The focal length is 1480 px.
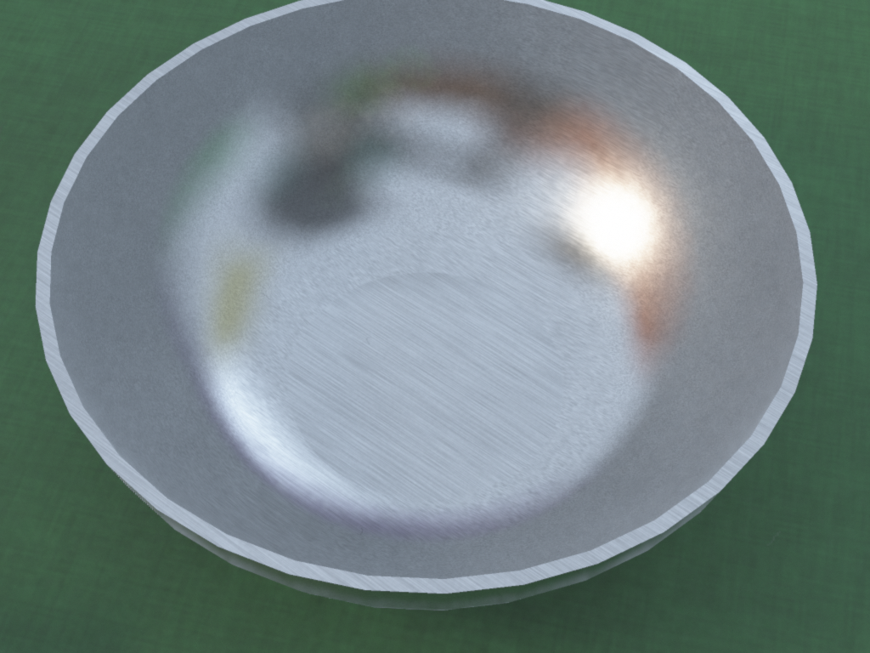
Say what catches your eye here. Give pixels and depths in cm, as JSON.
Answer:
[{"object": "bowl", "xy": [426, 296], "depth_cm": 38.6}]

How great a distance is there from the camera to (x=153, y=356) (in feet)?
1.16

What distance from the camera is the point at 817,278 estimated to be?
0.40 m

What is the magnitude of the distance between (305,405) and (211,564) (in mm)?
46

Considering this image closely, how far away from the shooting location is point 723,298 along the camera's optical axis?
354 millimetres

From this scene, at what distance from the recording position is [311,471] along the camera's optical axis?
353 millimetres

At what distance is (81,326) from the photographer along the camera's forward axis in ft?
1.09

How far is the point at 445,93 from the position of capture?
39.1cm

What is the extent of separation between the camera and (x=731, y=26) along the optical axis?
0.46 m

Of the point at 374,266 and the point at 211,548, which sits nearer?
the point at 211,548

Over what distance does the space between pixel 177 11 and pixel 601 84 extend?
0.489 feet

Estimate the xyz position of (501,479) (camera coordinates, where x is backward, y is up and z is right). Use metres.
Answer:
(-0.354, -0.036, 0.016)

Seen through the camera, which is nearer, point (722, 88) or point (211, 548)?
point (211, 548)

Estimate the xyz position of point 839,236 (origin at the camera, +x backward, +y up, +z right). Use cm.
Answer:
(-40.5, 2.4, 11.0)

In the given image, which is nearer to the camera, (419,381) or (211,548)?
(211,548)

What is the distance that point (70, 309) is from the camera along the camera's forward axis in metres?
0.33

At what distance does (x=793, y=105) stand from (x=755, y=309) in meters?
0.12

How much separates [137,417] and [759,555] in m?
0.15
